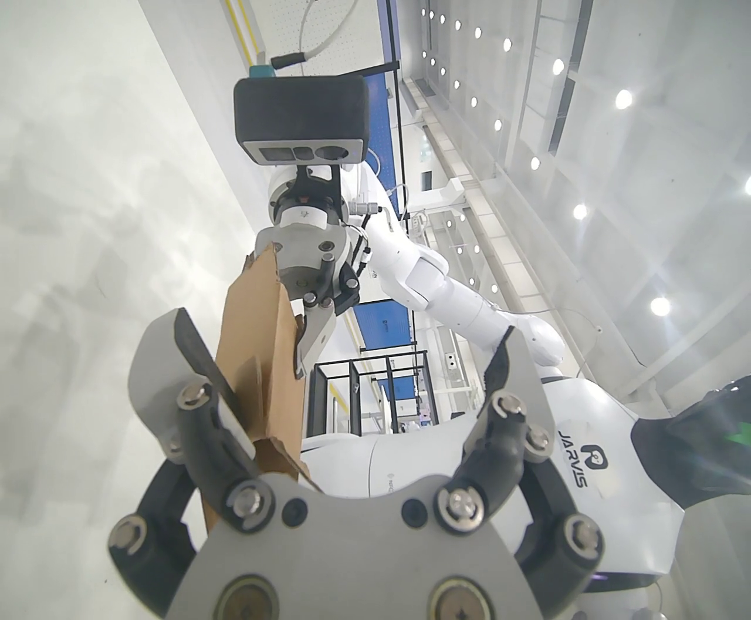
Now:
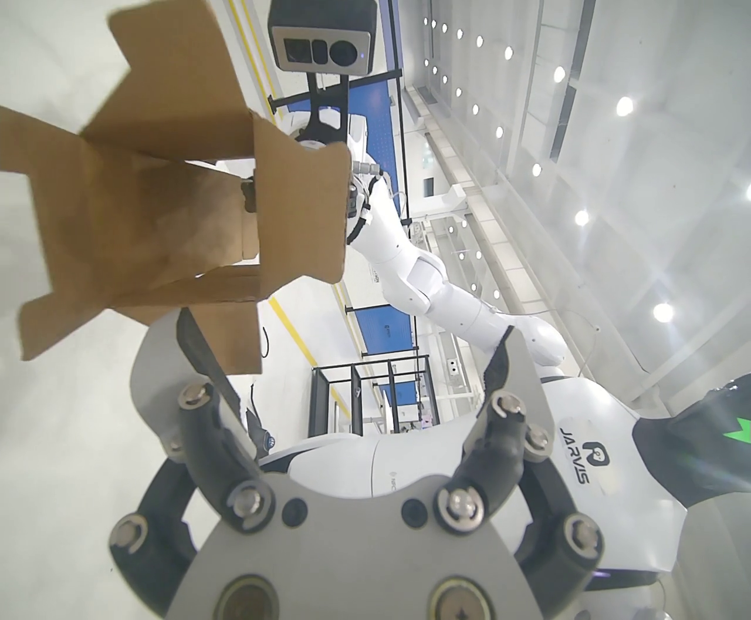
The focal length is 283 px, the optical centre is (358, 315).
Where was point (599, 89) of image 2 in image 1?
[598, 82]
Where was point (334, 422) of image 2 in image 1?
[333, 418]
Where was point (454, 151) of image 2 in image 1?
[452, 144]
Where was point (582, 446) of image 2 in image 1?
[580, 449]
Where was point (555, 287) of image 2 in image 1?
[553, 281]
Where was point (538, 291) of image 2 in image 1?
[536, 285]
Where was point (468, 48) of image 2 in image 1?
[466, 40]
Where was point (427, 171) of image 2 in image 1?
[425, 164]
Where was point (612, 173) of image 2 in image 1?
[610, 167]
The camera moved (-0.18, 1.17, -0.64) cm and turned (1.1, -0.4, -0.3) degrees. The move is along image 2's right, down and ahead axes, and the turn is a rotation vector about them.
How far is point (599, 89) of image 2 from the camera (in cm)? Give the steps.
In image 1: (598, 82)
Lens distortion: too large to triangulate
Depth ≈ 315.5 cm
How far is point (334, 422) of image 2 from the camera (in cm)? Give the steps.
In image 1: (333, 418)
Lens distortion: small
Corrected for the turn = (333, 418) rotated by (-1.1, 0.4, 0.3) degrees = (334, 424)
Parallax in y = 424 - 422 = 2 px, too small to triangulate
Depth ≈ 285.0 cm
